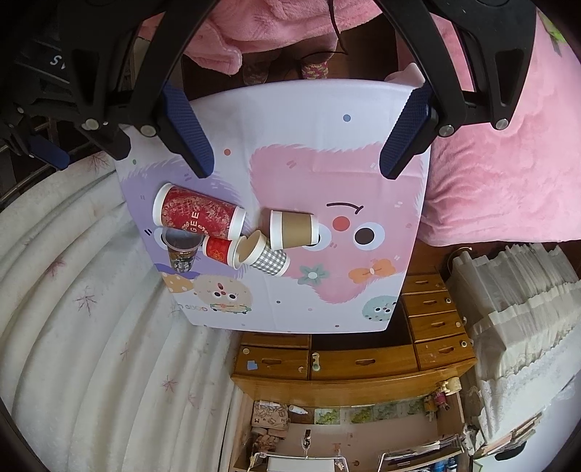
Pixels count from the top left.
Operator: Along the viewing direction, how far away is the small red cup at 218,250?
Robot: roughly 57.7 cm
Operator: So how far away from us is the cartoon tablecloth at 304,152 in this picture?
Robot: roughly 49.9 cm
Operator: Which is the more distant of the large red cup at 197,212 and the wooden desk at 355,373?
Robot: the wooden desk
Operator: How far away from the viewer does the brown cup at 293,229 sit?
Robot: roughly 53.0 cm
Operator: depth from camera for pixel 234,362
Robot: roughly 128.9 cm
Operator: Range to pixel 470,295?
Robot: roughly 130.6 cm
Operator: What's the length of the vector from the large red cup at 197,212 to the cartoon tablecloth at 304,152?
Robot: roughly 30.7 cm
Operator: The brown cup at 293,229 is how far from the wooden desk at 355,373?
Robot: roughly 111.3 cm
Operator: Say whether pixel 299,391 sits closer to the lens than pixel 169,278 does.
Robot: no
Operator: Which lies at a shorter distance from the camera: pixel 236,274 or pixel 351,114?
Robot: pixel 351,114
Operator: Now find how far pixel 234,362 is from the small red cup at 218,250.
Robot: roughly 108.1 cm
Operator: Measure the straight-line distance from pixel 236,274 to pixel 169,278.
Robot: roughly 33.6 cm
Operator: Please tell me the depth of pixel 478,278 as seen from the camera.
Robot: roughly 124.7 cm
